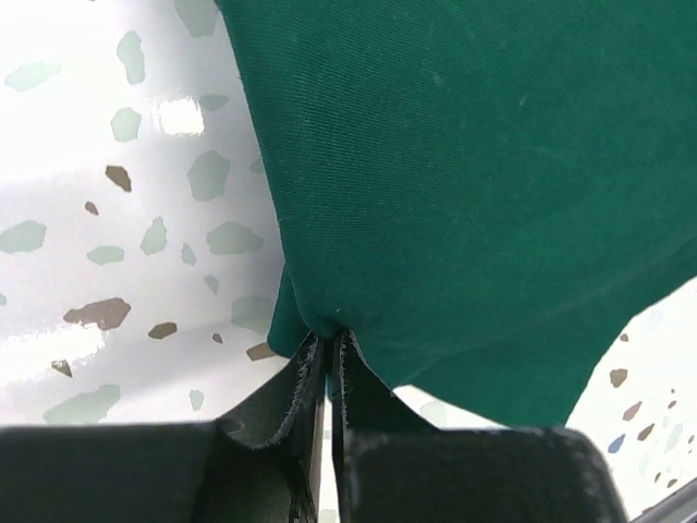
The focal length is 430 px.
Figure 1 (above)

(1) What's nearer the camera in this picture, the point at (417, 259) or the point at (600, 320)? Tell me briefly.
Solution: The point at (417, 259) sits closer.
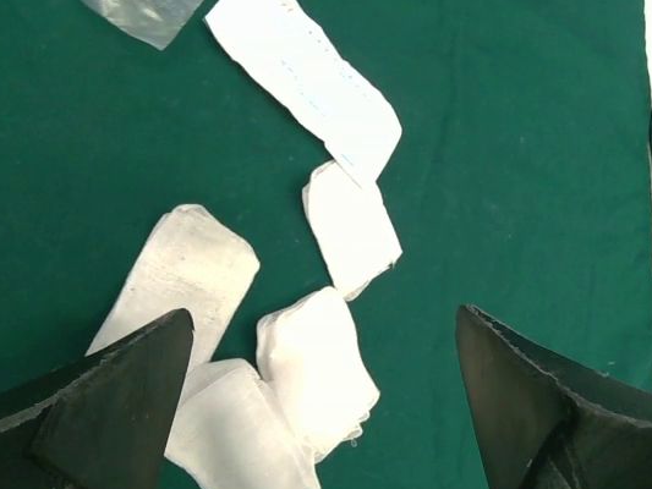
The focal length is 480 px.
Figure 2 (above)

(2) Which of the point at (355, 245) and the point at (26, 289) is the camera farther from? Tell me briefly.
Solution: The point at (355, 245) is further.
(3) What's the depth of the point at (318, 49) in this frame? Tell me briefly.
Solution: Close to 9.5 inches.
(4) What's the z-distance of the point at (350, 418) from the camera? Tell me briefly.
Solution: Close to 9.2 inches.
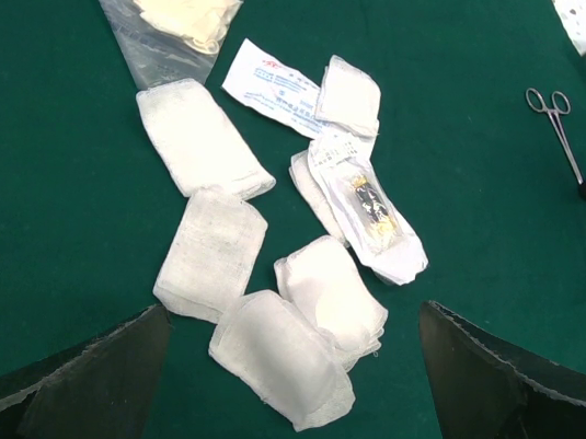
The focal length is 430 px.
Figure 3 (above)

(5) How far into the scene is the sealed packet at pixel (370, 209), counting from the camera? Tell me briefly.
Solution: It's 11.4 inches away.
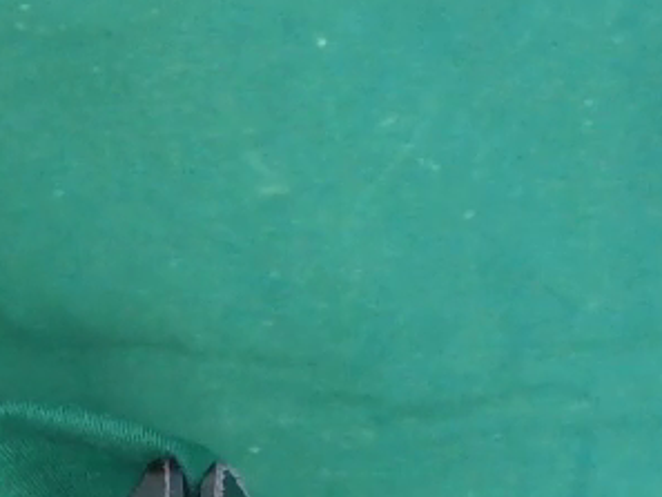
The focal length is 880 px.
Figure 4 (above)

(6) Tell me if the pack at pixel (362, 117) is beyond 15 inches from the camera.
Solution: no
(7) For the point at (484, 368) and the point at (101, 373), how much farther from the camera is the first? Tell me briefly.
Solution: Approximately 1.2 inches.
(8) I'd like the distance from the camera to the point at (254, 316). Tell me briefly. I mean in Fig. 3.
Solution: The depth is 8.9 inches.
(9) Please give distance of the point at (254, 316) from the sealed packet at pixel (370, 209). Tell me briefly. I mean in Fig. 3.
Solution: That's roughly 4.5 inches.
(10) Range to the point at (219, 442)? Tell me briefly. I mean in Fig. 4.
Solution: 8.3 inches or so.
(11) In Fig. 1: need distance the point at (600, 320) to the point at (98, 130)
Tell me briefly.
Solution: I get 10.6 inches.
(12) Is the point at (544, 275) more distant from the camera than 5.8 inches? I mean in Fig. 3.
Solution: yes
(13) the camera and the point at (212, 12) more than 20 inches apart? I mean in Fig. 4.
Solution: no
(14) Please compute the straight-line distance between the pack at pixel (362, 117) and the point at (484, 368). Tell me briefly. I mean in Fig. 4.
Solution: My estimate is 2.8 inches.
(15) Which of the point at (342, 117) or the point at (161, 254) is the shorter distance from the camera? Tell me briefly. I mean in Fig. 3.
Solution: The point at (161, 254), it seems.
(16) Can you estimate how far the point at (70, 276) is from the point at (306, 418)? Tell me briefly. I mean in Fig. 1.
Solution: Somewhere around 4.6 inches.
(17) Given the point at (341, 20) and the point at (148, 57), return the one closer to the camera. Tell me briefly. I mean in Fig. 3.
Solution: That would be the point at (148, 57).
